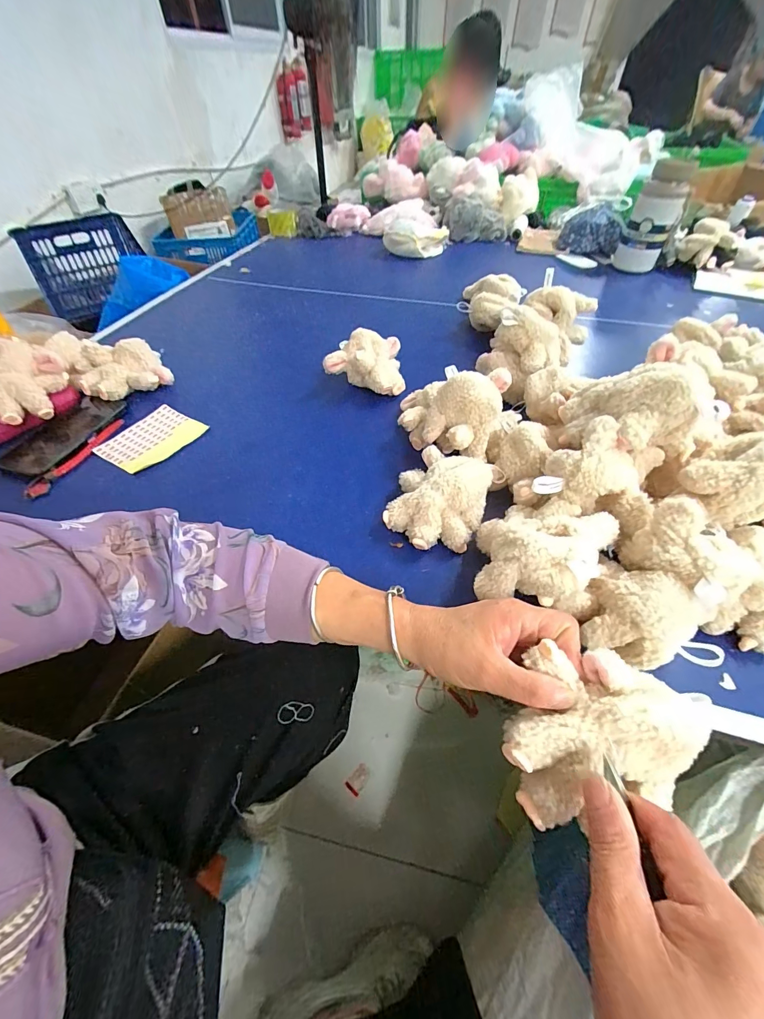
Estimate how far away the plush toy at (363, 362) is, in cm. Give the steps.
Edge pixels: (322, 364), (399, 364)
Physical size ~ 12.4 cm
Size in the image = 399 - 322 = 77 px
Focal length ~ 370 px
Depth = focal length * physical size / size in the image = 370 * 12.4 / 77 = 59.6 cm
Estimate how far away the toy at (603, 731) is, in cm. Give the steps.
Edge pixels: (503, 732), (711, 732)
Physical size ~ 13.3 cm
Size in the image = 711 - 503 = 208 px
Depth = focal length * physical size / size in the image = 370 * 13.3 / 208 = 23.7 cm
